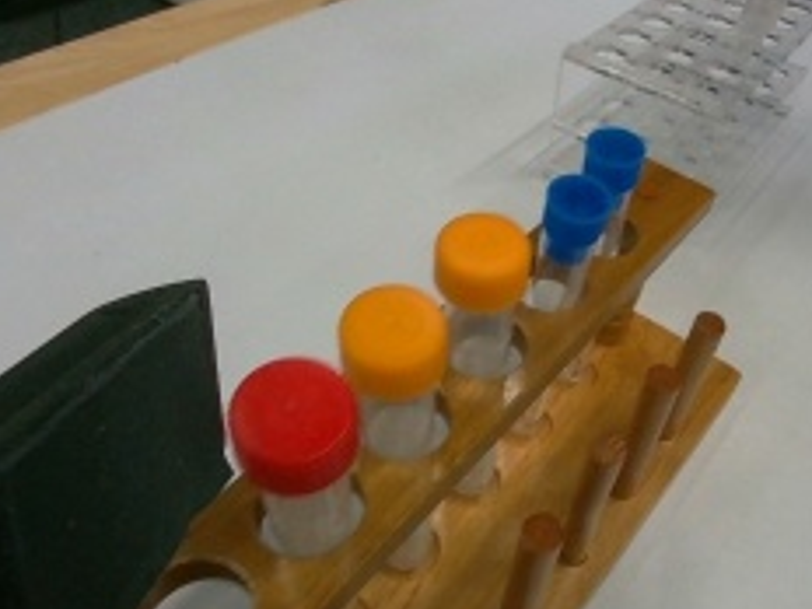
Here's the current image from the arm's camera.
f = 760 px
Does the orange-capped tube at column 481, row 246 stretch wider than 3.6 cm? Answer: nope
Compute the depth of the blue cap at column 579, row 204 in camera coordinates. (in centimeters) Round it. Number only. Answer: 18
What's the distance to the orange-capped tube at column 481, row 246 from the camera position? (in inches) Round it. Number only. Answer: 6
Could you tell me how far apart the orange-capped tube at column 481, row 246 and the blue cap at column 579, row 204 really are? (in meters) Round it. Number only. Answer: 0.03
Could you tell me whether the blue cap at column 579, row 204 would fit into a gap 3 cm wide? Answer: yep
